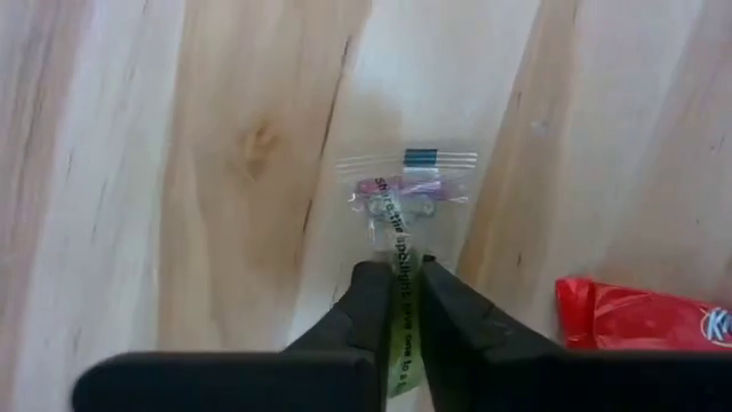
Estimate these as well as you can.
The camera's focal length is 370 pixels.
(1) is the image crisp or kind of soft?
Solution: Soft, slightly blurry
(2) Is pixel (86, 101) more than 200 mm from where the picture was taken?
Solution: no
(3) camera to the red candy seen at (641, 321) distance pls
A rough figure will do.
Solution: 107 mm
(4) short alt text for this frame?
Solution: Gripper over wrapped candy on wood
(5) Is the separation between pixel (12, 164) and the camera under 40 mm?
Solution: no
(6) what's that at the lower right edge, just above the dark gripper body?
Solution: Red wrapped packet, likely candy
